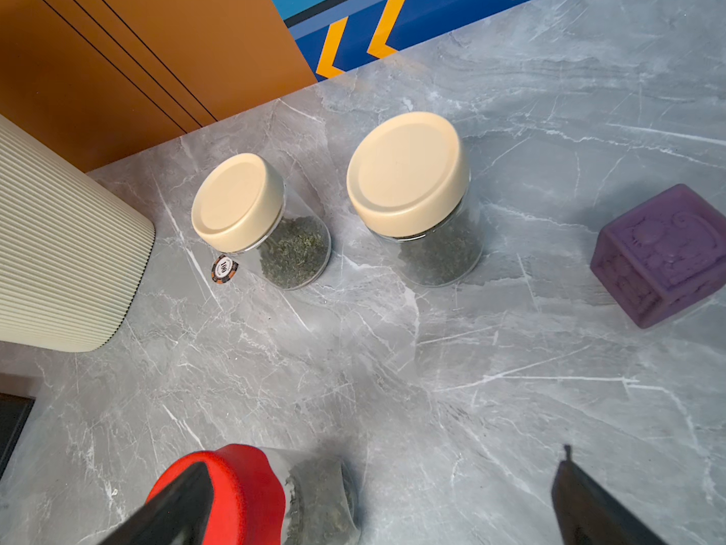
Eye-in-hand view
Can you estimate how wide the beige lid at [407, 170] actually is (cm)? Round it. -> 8 centimeters
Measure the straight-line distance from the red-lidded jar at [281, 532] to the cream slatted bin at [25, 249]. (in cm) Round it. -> 42 centimeters
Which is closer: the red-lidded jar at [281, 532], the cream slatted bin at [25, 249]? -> the red-lidded jar
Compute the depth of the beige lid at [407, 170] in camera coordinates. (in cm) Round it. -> 23 centimeters
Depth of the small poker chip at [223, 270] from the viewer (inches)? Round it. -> 17 inches
